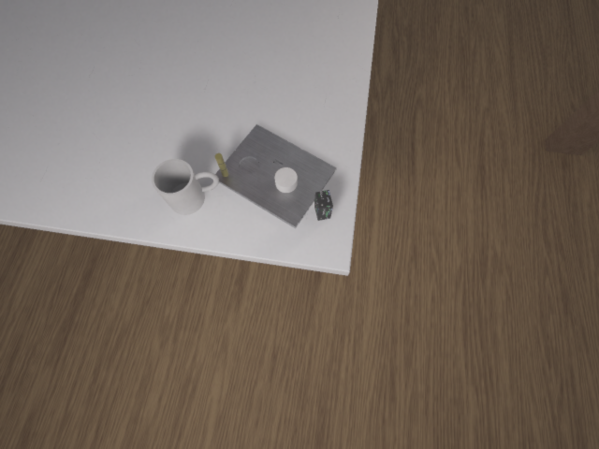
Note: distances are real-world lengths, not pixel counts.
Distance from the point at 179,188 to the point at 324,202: 28.7 centimeters
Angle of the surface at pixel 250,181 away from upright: 90 degrees
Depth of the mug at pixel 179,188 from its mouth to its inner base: 7.9 centimeters
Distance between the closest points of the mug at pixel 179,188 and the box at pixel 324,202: 18.0 centimeters
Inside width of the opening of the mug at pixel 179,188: 6.3 centimeters
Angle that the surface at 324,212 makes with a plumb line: 0 degrees
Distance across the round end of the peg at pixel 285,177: 4.2 centimeters
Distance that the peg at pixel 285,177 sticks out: 2.4 centimeters
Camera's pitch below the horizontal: 69 degrees
